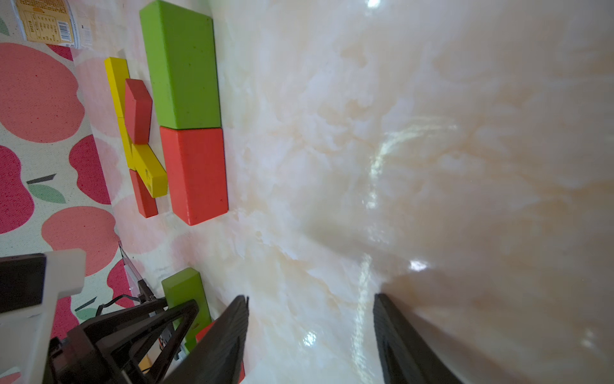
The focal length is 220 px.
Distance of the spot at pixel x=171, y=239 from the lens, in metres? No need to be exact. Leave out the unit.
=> 0.28
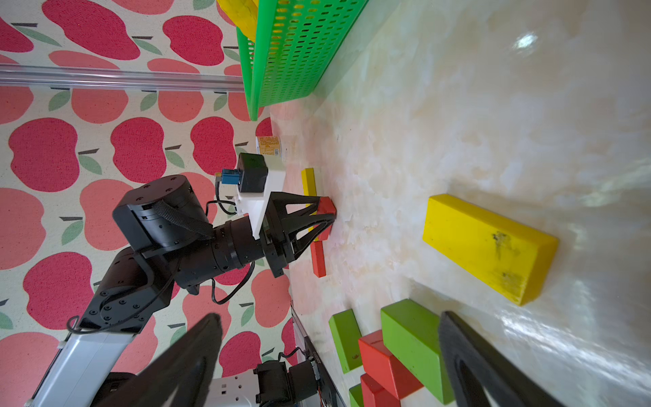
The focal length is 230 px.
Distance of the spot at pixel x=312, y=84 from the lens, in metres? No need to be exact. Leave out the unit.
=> 0.32
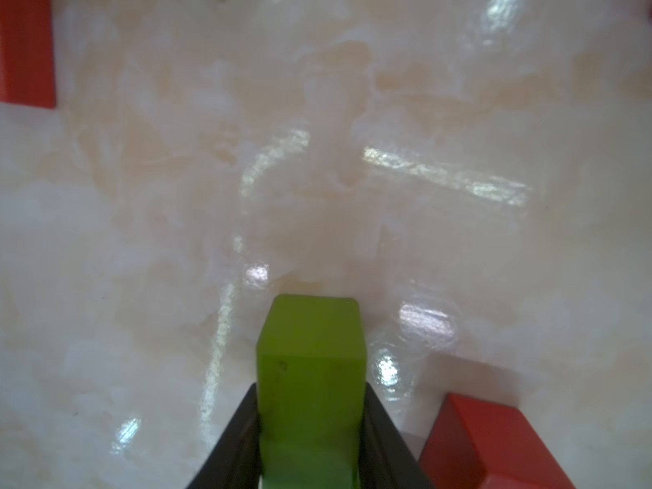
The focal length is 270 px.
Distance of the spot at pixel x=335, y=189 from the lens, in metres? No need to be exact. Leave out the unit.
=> 0.09
